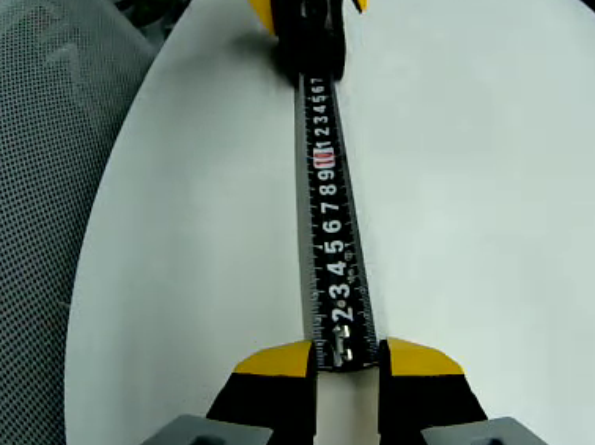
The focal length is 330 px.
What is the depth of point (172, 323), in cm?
13.1
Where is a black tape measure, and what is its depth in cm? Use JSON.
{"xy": [342, 330], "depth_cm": 11.7}
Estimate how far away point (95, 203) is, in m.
0.172
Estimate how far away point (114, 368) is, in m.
0.113
